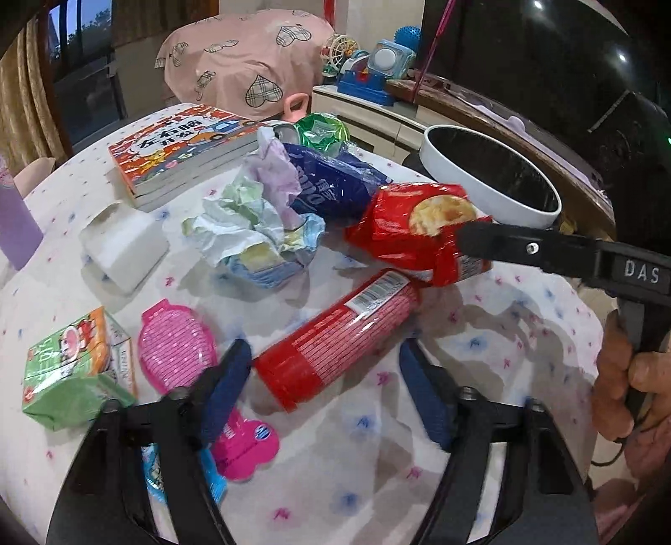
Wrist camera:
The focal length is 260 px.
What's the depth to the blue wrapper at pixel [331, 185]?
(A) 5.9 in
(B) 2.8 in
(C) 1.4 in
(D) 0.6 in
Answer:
(A)
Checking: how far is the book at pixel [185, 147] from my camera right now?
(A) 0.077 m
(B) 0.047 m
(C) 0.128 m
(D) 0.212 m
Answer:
(D)
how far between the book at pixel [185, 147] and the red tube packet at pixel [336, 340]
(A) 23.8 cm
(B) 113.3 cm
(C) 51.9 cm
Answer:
(A)
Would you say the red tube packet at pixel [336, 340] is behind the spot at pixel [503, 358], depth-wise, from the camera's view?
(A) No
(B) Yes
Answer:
(A)
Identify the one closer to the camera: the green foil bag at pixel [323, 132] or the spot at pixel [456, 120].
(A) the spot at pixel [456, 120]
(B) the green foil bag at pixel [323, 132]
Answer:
(B)
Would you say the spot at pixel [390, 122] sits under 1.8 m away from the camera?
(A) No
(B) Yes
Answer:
(B)
